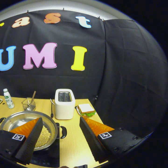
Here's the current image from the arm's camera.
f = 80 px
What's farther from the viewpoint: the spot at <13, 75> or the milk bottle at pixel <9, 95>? The spot at <13, 75>.
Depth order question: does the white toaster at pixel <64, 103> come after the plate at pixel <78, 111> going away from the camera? No.
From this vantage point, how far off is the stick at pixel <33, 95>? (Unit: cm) 48.5 cm.
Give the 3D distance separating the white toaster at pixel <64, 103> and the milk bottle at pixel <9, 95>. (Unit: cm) 47.0 cm.
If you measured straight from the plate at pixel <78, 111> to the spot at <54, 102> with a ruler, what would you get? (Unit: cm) 26.3 cm.
